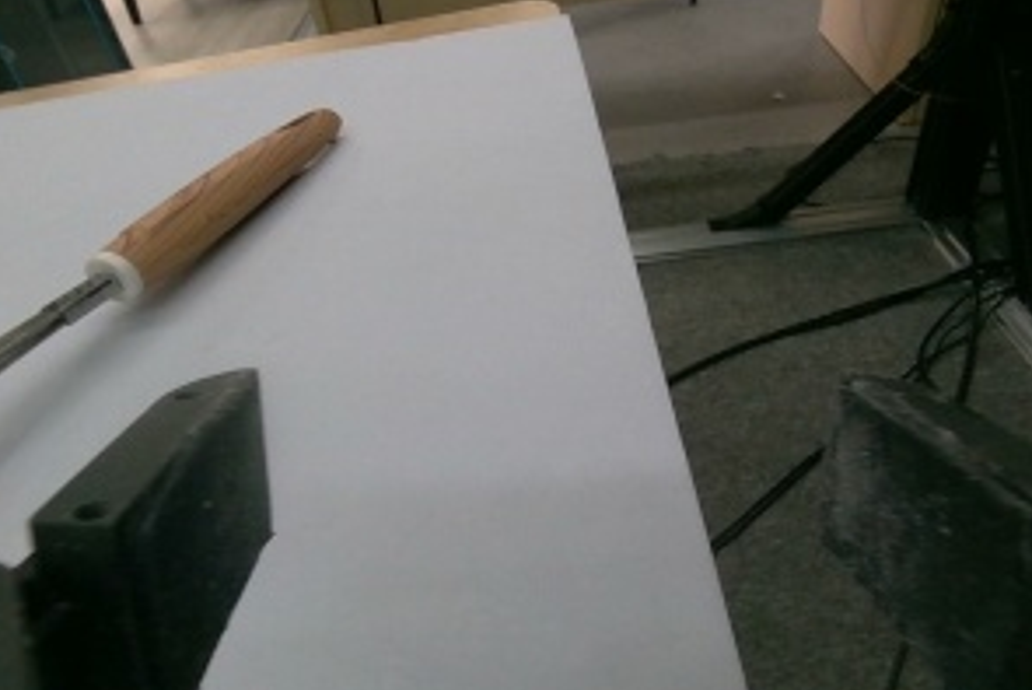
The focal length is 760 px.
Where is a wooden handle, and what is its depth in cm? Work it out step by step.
Pixel: (162, 243)
Endpoints: (199, 177), (235, 225)
Span in the image = √((235 − 199)² + (225 − 177)²) = 60 px
Real span ≈ 1.9 cm
Depth = focal length × real span / span in the image = 760 × 1.9 / 60 = 24.1 cm
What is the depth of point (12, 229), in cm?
29.8
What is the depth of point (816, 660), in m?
0.793
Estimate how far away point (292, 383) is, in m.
0.198
